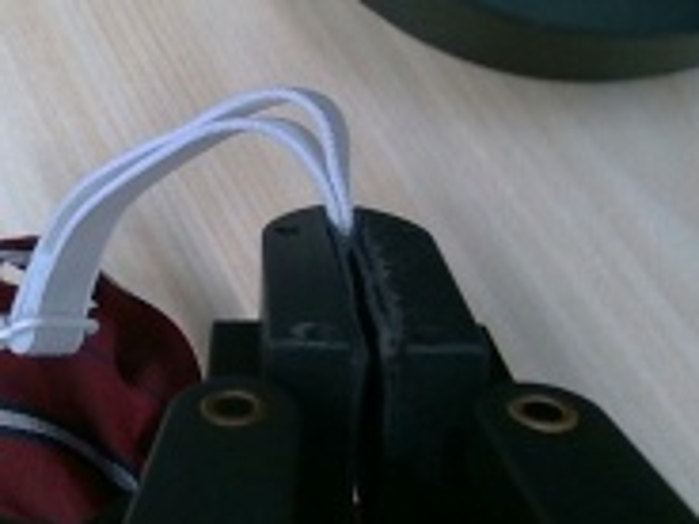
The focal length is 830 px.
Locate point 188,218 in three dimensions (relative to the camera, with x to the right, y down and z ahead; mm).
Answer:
(-35, -9, 175)

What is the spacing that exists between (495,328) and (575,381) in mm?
19

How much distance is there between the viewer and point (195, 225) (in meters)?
0.175

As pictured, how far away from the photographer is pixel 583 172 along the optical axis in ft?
0.594

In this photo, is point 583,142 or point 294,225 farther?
point 583,142

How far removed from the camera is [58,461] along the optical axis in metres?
0.158

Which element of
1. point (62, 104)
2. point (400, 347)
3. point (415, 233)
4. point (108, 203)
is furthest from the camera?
point (62, 104)

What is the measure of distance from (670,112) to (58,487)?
0.148m

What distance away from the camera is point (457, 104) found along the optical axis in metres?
0.180

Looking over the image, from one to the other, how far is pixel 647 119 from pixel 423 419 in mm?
128

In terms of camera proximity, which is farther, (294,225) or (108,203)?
(108,203)

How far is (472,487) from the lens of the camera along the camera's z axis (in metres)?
0.074

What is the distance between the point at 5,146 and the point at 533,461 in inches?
5.75

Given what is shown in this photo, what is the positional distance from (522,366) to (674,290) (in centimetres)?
3.5

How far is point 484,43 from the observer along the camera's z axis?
0.168 metres

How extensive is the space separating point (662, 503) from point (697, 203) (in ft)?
0.436

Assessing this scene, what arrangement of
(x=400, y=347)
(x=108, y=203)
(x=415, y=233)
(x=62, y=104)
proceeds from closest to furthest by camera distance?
(x=400, y=347)
(x=415, y=233)
(x=108, y=203)
(x=62, y=104)

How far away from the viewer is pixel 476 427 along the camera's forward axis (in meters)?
0.072

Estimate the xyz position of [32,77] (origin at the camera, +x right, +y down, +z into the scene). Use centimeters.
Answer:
(-7.1, -4.1, 17.6)

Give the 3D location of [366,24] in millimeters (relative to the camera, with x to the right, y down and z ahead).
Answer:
(4, -52, 181)

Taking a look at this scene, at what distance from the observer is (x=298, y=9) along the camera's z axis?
180 millimetres

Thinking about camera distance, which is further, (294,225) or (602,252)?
(602,252)

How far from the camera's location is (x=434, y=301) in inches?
3.29
